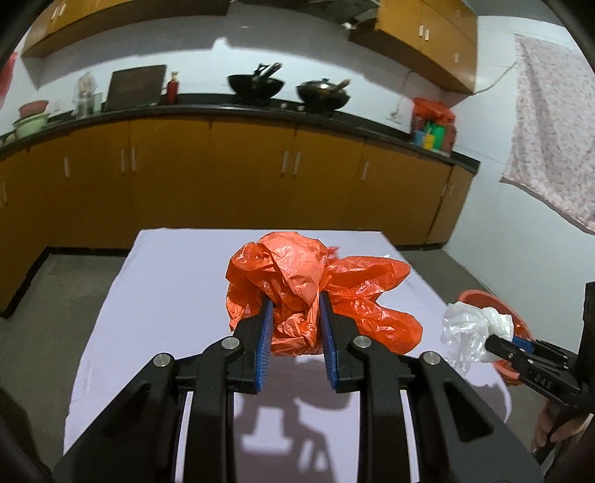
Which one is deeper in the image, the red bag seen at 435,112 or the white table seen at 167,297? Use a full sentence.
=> Comparing the white table seen at 167,297 with the red bag seen at 435,112, the object at greater depth is the red bag.
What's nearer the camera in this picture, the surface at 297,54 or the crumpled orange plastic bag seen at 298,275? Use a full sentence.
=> Of the surface at 297,54 and the crumpled orange plastic bag seen at 298,275, the shallower in depth is the crumpled orange plastic bag seen at 298,275.
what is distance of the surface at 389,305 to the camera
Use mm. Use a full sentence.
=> The range from the camera to the surface at 389,305 is 358 millimeters.
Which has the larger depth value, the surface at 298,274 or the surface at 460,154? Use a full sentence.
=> Between the surface at 298,274 and the surface at 460,154, the object deeper in the scene is the surface at 460,154.
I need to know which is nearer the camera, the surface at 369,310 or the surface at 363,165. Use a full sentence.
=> Between the surface at 369,310 and the surface at 363,165, the one more in the foreground is the surface at 369,310.
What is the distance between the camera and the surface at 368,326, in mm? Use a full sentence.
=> The surface at 368,326 has a depth from the camera of 110 millimeters.
